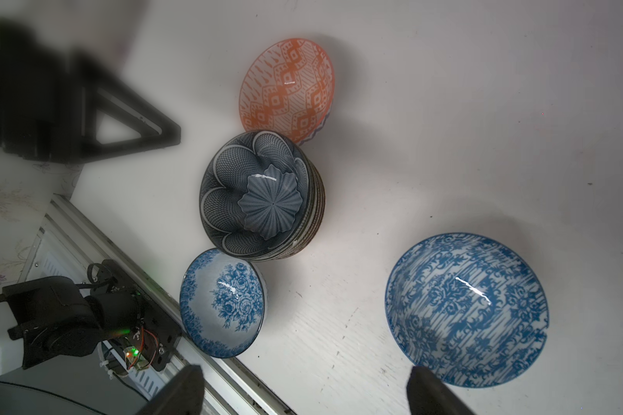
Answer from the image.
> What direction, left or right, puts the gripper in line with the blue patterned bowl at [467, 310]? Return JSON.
{"value": "right"}
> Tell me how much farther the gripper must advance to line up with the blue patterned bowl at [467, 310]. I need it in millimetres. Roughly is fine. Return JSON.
{"value_mm": 132}
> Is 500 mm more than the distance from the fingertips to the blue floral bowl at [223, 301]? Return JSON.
{"value": true}
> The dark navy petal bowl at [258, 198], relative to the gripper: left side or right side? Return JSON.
{"value": "left"}
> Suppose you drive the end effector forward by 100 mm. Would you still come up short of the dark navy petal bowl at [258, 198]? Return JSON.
{"value": true}
